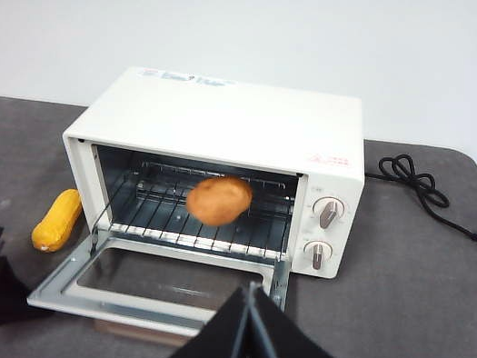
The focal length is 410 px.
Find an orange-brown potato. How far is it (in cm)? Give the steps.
Location: (219, 201)
Edge pixels: (185, 200), (252, 200)
Apparent size = 252 - 185 = 67 px
Physical size ≈ 8.6 cm
Depth = focal length · physical size / apparent size = 410 · 8.6 / 67 = 52.6 cm
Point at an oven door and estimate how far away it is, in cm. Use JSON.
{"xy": [150, 283], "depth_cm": 57.8}
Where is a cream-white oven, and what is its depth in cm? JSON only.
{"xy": [219, 109], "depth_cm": 54.9}
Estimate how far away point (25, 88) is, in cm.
89.6
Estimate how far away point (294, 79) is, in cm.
82.9
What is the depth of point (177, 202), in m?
0.649
